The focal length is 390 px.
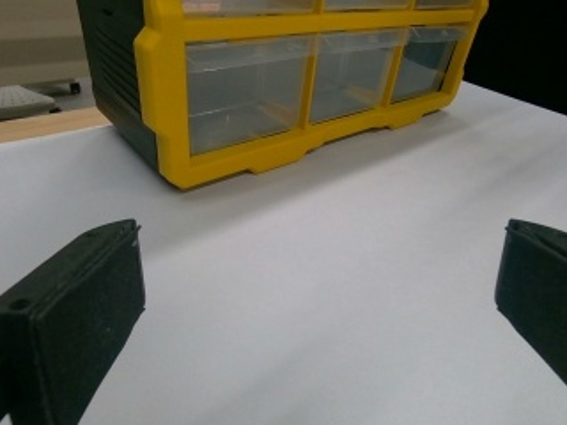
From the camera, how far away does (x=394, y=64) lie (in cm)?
39.0

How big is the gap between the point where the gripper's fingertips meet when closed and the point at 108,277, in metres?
0.058

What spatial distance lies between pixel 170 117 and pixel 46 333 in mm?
204

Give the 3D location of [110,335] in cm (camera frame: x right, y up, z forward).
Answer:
(-3.4, -2.5, 7.6)

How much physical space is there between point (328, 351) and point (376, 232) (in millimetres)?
109

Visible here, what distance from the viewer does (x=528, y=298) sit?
8.3cm

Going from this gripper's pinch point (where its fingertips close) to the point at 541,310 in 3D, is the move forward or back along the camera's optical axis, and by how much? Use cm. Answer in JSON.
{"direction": "back", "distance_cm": 3.3}

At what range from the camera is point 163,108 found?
236 millimetres

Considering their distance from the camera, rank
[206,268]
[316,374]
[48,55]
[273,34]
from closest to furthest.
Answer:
[316,374], [206,268], [273,34], [48,55]

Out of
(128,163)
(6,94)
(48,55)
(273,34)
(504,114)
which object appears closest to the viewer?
(273,34)

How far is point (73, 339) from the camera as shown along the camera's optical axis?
0.212ft

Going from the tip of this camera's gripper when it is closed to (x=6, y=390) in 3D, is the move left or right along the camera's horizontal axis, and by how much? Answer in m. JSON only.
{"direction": "left", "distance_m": 0.049}

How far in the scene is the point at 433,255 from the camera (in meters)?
0.264

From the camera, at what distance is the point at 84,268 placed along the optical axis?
6.9 cm

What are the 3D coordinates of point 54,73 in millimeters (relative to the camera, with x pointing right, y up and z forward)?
(-703, 426, 1161)

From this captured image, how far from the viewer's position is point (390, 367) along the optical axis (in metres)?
0.192

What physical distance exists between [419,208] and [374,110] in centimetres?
14.1

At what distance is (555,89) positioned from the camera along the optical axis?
815mm

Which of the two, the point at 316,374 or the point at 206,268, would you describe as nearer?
the point at 316,374

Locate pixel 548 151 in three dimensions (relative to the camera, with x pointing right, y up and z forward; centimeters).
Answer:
(29.0, 6.7, 42.2)

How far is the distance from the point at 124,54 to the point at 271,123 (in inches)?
4.83

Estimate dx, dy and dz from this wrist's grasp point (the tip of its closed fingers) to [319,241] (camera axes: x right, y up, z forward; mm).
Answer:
(17, -12, 149)

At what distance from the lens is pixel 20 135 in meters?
0.358

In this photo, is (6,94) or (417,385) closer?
(417,385)

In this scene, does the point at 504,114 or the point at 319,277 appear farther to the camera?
the point at 504,114

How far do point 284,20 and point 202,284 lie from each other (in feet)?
0.619

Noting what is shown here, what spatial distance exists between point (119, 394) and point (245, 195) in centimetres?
16.5
